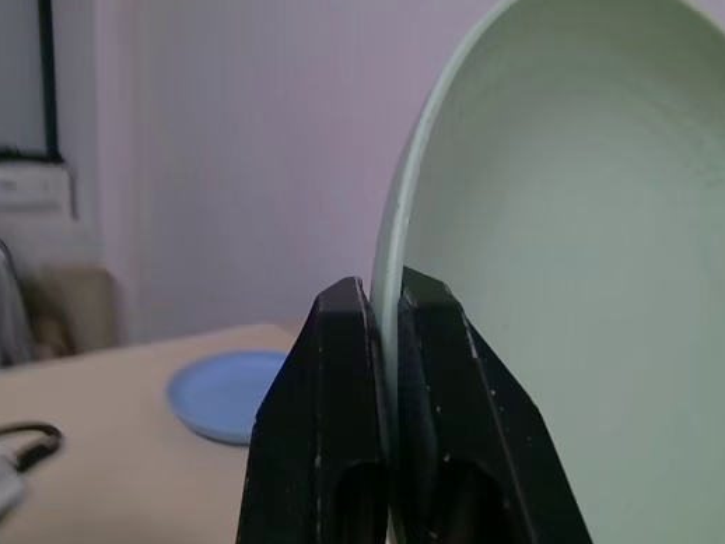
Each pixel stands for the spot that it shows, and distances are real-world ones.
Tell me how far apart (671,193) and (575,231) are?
0.041 metres

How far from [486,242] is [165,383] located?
0.607m

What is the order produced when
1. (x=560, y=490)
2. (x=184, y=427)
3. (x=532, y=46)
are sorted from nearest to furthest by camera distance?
(x=560, y=490), (x=532, y=46), (x=184, y=427)

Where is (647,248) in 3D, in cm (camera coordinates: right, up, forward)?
(7.9, 0.7, 15.8)

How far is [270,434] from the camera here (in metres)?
0.063

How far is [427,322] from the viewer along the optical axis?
2.88 inches

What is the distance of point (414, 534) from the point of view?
0.223ft

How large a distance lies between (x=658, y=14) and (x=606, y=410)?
0.101 metres

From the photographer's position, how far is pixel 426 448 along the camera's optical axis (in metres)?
0.064

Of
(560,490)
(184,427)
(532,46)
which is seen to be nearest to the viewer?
(560,490)

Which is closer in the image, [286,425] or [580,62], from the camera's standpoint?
[286,425]

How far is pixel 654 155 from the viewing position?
0.525 ft

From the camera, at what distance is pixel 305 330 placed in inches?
2.93

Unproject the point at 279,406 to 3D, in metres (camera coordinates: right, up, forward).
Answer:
(-0.010, -0.016, 0.065)

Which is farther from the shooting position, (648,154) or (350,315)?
(648,154)

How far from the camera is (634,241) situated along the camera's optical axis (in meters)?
0.156

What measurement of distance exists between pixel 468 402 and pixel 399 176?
1.43 inches

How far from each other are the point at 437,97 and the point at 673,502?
131 mm

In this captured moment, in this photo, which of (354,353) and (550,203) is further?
(550,203)

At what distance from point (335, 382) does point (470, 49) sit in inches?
2.67

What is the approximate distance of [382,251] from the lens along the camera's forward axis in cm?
8.3

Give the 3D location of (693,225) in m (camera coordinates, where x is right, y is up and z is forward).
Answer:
(0.096, 0.014, 0.167)

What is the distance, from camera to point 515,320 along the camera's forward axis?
0.131 metres
